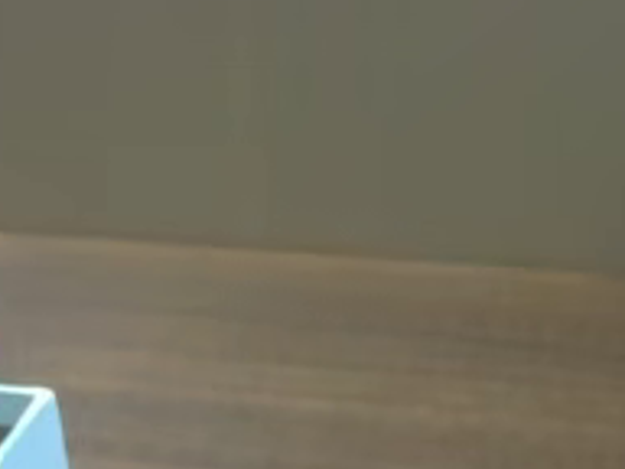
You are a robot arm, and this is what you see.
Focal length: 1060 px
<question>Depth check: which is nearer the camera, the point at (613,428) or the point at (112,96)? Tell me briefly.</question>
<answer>Looks like the point at (613,428).</answer>
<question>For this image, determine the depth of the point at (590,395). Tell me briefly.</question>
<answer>It's about 486 mm away.</answer>
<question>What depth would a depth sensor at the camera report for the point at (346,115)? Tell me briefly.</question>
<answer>It's 618 mm away.</answer>
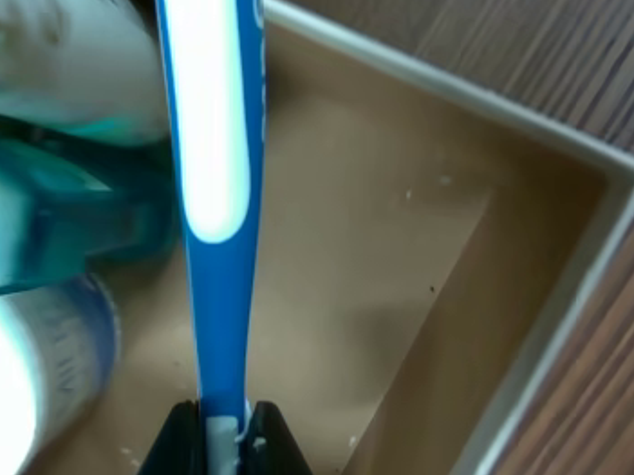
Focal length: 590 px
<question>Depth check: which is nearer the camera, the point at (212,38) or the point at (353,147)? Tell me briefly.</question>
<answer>Looks like the point at (212,38).</answer>
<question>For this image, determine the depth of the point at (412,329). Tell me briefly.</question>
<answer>It's about 237 mm away.</answer>
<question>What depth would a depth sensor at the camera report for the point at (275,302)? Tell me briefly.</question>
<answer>It's 239 mm away.</answer>
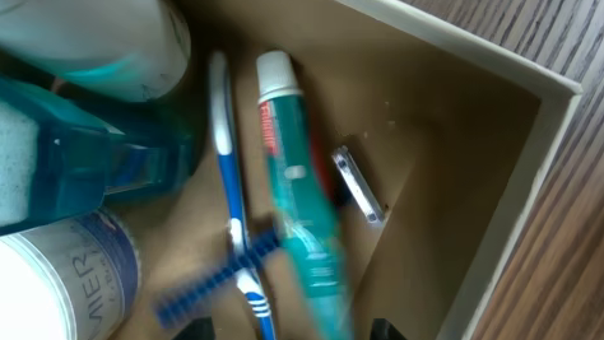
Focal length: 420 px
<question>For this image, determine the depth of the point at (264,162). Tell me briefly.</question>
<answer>It's about 207 mm away.</answer>
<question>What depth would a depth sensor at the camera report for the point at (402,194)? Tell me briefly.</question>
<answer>It's 209 mm away.</answer>
